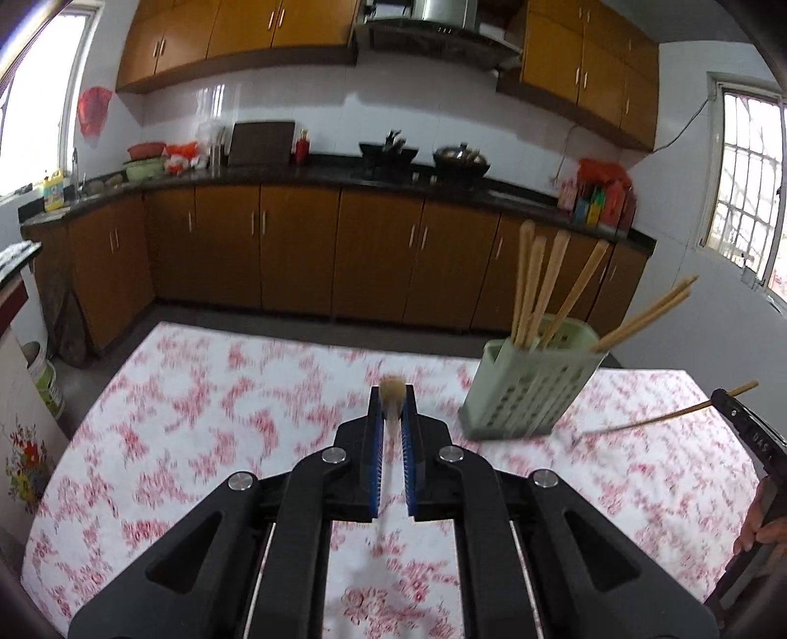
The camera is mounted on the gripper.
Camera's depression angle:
32 deg
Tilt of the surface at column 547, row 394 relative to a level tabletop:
87 deg
